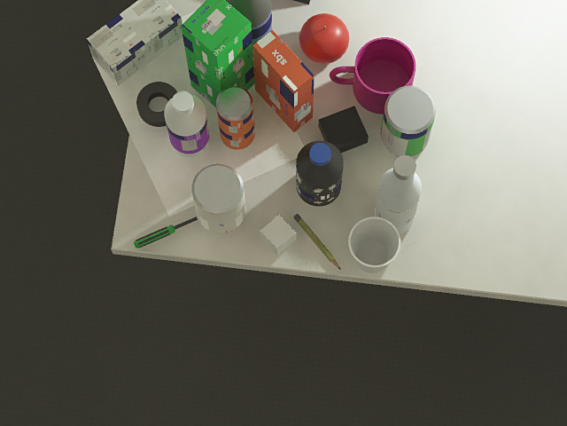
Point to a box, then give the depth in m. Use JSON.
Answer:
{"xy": [283, 81], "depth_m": 2.149}

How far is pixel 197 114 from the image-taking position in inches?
85.68

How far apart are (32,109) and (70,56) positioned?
13.3cm

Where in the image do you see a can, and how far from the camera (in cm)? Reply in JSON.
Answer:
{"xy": [219, 198], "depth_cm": 215.6}

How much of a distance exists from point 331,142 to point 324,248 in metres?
0.160

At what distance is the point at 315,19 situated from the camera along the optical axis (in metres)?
2.286

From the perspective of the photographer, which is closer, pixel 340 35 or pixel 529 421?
pixel 340 35

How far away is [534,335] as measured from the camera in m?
2.857

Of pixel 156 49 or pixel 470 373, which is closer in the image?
pixel 156 49

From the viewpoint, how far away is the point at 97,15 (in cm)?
305.2

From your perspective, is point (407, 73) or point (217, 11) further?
point (407, 73)

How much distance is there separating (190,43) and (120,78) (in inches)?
8.23

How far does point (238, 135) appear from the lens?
2229 millimetres

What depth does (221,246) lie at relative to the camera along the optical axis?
2250 millimetres

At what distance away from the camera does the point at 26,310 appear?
113.27 inches

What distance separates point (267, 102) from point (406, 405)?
0.774 meters

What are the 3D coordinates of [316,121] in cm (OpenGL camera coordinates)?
(5.0, 13.9, -230.7)

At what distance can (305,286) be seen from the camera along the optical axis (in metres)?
2.888

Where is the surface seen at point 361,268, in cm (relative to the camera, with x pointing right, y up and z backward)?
(11.3, -8.1, -222.7)
